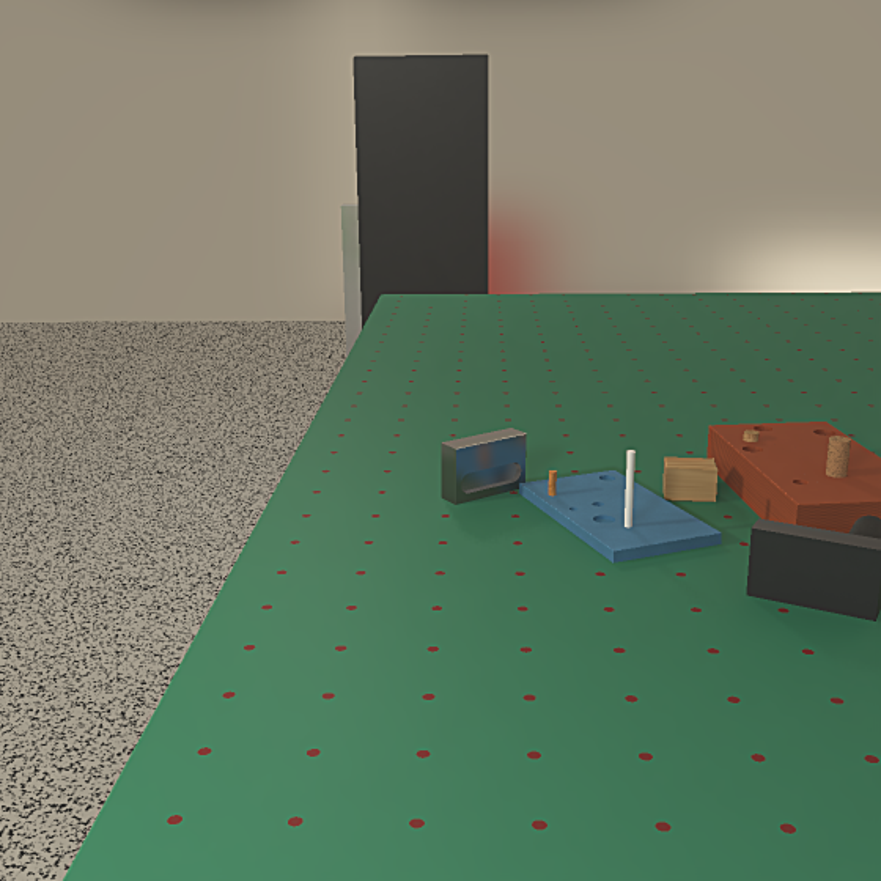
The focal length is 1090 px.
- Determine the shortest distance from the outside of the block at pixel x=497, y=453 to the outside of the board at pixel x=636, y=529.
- 0.009 m
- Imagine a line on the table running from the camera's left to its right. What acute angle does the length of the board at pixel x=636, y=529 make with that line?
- 69°
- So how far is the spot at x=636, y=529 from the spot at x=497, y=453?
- 0.151 m
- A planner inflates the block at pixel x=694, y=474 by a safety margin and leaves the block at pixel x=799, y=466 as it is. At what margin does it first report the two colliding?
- 0.018 m
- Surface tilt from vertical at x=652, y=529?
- 90°
